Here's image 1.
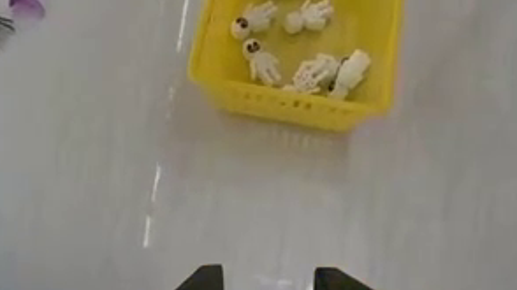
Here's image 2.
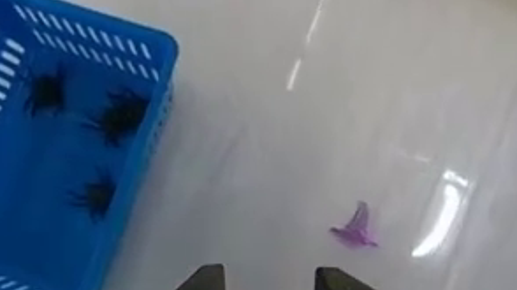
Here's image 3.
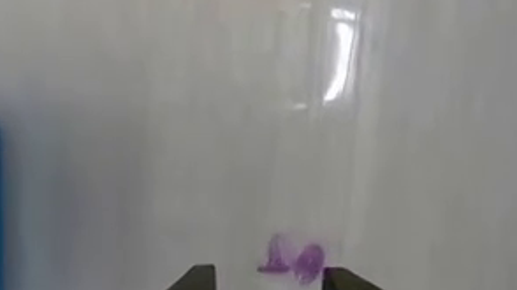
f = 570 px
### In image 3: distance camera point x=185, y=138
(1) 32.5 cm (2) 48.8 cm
(1)

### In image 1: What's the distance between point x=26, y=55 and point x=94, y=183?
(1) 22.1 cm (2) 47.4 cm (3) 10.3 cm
(3)

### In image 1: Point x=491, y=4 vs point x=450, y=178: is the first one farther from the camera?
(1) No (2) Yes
(2)

